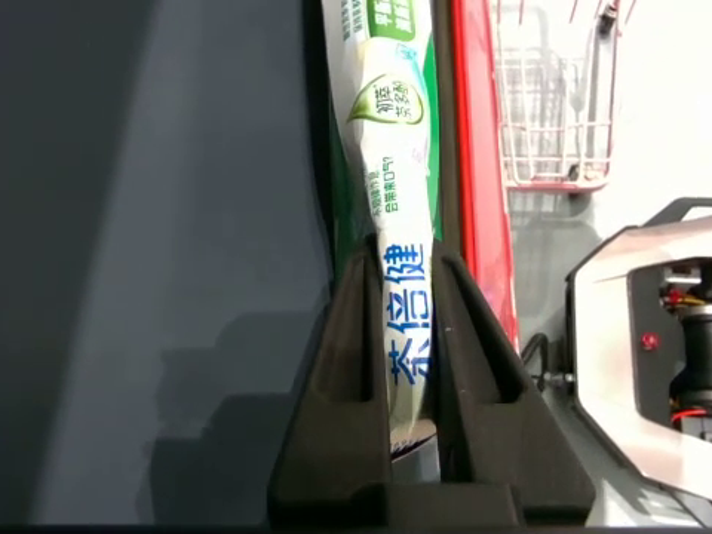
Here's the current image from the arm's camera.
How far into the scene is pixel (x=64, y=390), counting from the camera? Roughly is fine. Roughly 0.18 m.
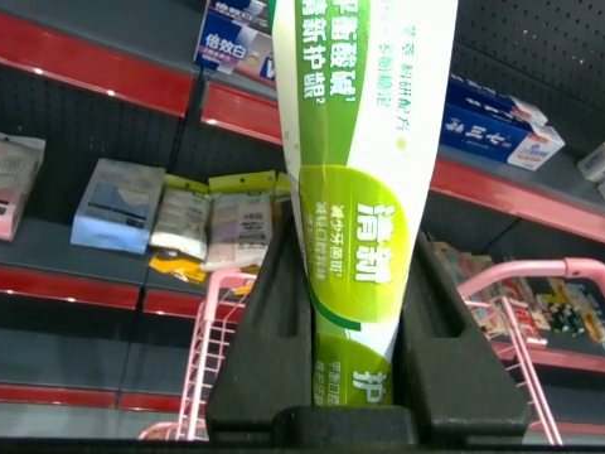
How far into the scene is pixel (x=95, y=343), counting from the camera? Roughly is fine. Roughly 0.99 m.
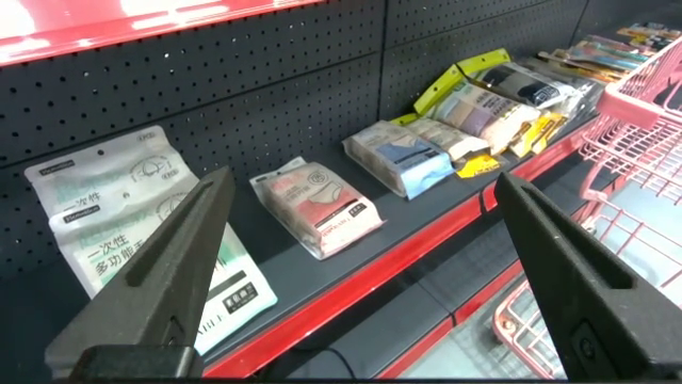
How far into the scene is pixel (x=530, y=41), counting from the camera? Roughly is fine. Roughly 0.96 m.
